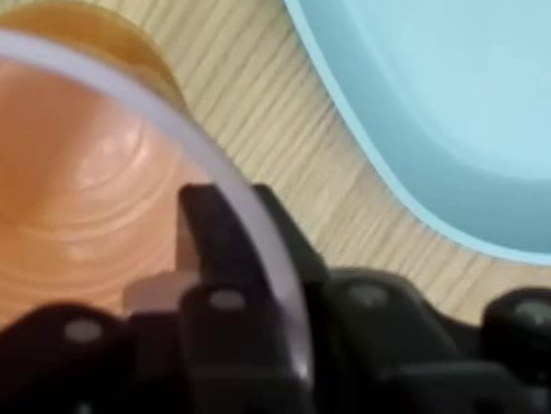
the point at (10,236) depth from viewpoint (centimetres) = 24.0
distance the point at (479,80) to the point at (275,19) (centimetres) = 6.5
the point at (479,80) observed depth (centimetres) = 33.9
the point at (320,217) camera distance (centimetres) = 35.2
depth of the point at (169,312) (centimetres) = 13.6
